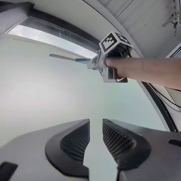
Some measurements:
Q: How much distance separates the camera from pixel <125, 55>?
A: Depth: 0.248 m.
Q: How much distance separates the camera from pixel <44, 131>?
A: Depth: 0.073 m.
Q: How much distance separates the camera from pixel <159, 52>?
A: Depth: 2.165 m.
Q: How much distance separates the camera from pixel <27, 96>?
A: Depth: 0.184 m.
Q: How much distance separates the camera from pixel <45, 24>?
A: Depth: 0.535 m.
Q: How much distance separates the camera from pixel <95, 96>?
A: Depth: 0.351 m.
